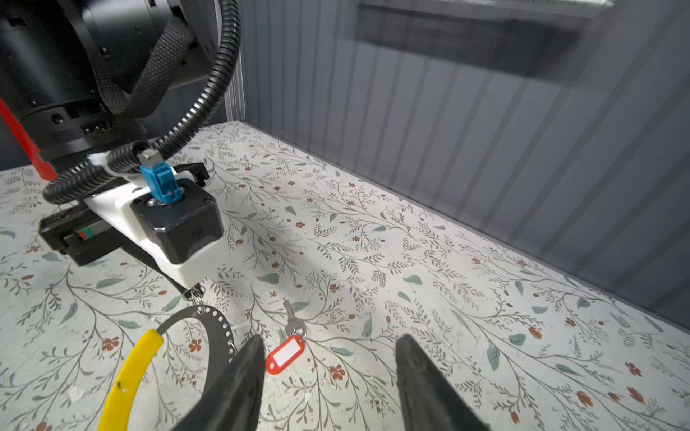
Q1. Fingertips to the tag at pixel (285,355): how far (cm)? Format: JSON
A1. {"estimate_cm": 21.7}

